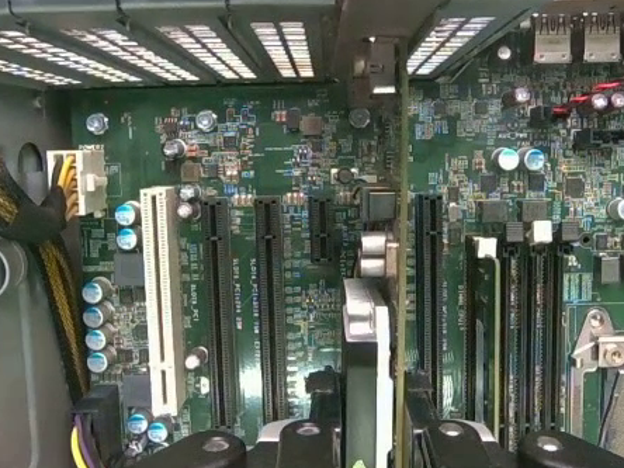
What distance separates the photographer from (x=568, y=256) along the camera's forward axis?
0.699 ft

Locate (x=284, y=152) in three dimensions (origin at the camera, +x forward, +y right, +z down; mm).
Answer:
(212, -10, -31)

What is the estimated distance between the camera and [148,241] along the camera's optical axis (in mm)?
206

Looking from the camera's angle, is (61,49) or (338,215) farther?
(338,215)

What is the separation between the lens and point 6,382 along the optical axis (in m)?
0.186

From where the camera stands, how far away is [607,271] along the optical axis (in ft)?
0.692

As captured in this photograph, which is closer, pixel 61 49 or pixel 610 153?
pixel 61 49

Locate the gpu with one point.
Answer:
(367, 343)

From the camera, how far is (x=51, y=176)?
0.621 feet

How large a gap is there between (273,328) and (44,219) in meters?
0.094

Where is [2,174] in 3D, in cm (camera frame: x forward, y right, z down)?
(15.3, -8.4, -1.6)

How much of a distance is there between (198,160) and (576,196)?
147 millimetres

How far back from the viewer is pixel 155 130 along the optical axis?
21.2 centimetres

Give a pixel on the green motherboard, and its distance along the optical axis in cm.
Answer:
[256, 153], 21.2 cm

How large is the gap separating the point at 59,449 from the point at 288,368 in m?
0.091

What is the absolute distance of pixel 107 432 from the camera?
21.6 centimetres

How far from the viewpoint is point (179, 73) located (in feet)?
0.590

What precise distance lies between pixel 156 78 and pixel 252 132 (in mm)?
40

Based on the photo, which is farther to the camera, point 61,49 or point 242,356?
point 242,356
